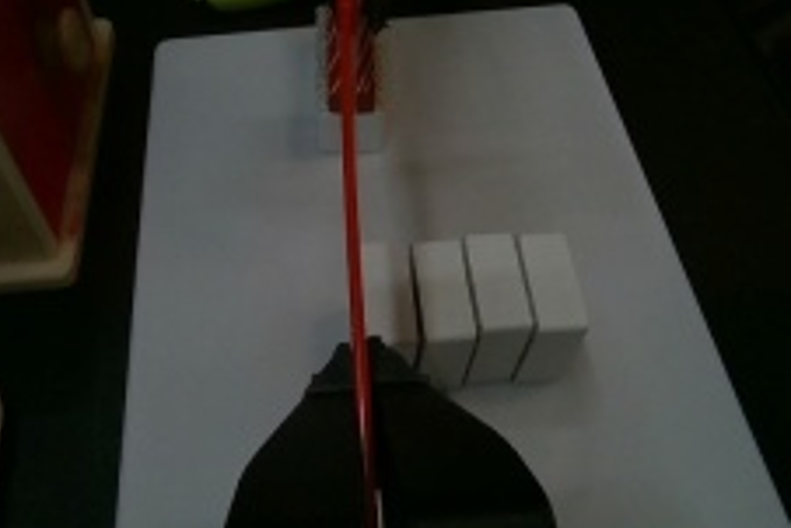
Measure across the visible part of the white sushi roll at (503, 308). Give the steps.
Actual span ≈ 2.1 cm
Edge pixels: (479, 309), (531, 308)
Span in pixels = √((531 − 479)² + (309 − 308)²) = 52 px
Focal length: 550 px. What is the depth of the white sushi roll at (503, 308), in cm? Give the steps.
Distance from the camera = focal length × actual span / span in pixels = 550 × 2.1 / 52 = 22.2 cm
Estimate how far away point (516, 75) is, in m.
0.330
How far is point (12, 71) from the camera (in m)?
0.226
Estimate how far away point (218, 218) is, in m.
0.284
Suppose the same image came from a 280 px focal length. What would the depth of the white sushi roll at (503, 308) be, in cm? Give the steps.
Distance from the camera = focal length × actual span / span in pixels = 280 × 2.1 / 52 = 11.3 cm
